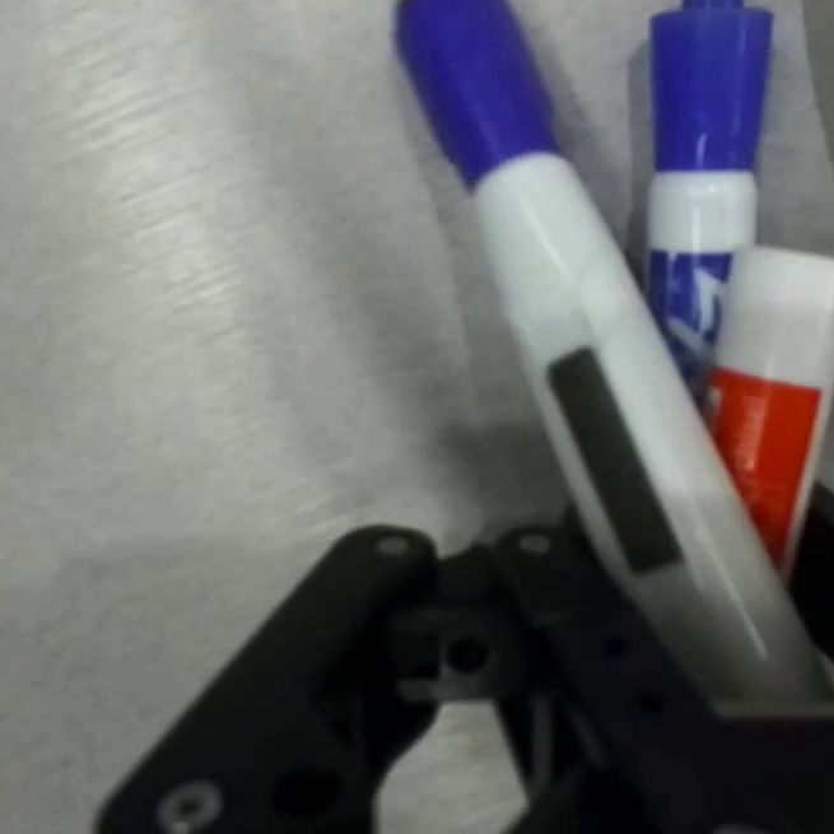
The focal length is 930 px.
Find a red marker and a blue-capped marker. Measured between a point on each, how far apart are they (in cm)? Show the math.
Red marker: at (790, 290), depth ≈ 12.6 cm
Blue-capped marker: at (711, 36), depth ≈ 12.9 cm
Offset in the image plane ≈ 3.7 cm
Depth offset = 12.9 - 12.6 = 0.3 cm
Straight-line distance = √(offset in the image plane² + depth offset²) = √(3.7² + 0.3²) = 3.7 cm
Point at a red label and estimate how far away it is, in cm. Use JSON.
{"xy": [762, 411], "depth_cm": 12.8}
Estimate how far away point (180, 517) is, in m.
0.17
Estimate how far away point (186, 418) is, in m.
0.17
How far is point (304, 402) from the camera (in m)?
0.17
